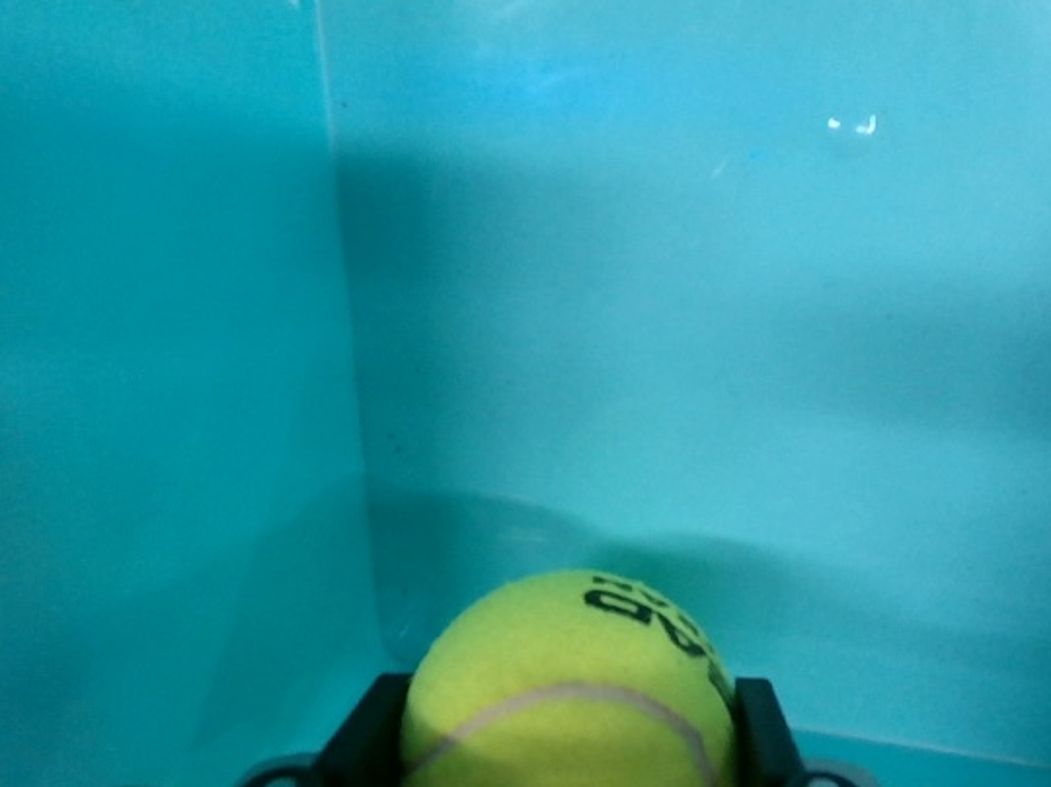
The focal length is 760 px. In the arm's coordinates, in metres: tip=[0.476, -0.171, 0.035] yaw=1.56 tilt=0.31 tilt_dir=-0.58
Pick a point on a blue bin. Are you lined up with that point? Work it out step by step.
Blue bin: pixel (804, 299)
Going straight down, the gripper lands at: (611, 609)
Gap right in the picture ≈ 0.044 m
Gap up in the picture ≈ 0.083 m
Picture right, in the arm's axes = (cos(yaw), sin(yaw)) = (cos(1.56), sin(1.56)) = (0.011, 1.000)
Picture up, in the arm's axes = (-sin(yaw), cos(yaw)) = (-1.000, 0.011)
Move = gap right × picture right + gap up × picture up = 0.044 × (0.011, 1.000) + 0.083 × (-1.000, 0.011) = (-0.083, 0.045) m
Goal = tip + move = (0.476, -0.171) + (-0.083, 0.045) = (0.393, -0.126) m
Length of the move = √((-0.083)² + 0.045²) = 0.094 m
Lined up (within 0.02 m)? 0.094 ≥ 0.02, so no
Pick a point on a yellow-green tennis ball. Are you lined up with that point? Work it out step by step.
Yellow-green tennis ball: pixel (570, 745)
Going straight down, the gripper lands at: (611, 609)
Gap right in the picture ≈ 0.008 m, ignoring height (the point only appears left of the landing spot because of the viewpoint)
Gap up in the picture ≈ 0.026 m, ignoring height (the point only appears below the landing spot because of the viewpoint)
Picture right, in the arm's axes = (cos(yaw), sin(yaw)) = (cos(1.56), sin(1.56)) = (0.011, 1.000)
Picture up, in the arm's axes = (-sin(yaw), cos(yaw)) = (-1.000, 0.011)
Move = gap right × picture right + gap up × picture up = 0.008 × (0.011, 1.000) + 0.026 × (-1.000, 0.011) = (-0.026, 0.008) m
Goal = tip + move = (0.476, -0.171) + (-0.026, 0.008) = (0.450, -0.163) m
Length of the move = √((-0.026)² + 0.008²) = 0.027 m
Lined up (within 0.02 m)? 0.027 ≥ 0.02, so no
